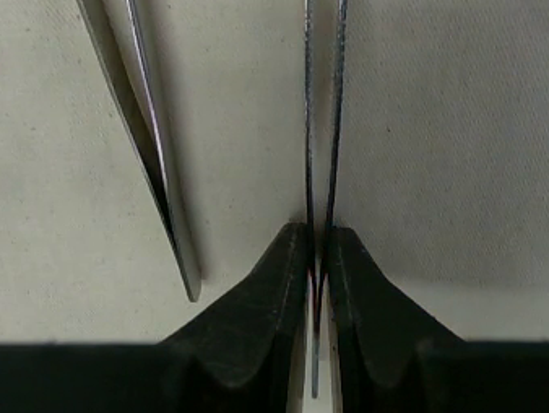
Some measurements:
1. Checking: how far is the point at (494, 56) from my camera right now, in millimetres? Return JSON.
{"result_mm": 122}
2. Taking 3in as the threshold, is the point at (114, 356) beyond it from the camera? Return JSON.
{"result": false}
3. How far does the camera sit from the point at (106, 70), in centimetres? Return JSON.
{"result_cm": 12.7}
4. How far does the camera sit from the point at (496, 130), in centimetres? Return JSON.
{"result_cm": 13.1}
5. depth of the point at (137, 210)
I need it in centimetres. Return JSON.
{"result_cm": 14.8}
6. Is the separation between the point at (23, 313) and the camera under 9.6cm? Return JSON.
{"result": false}
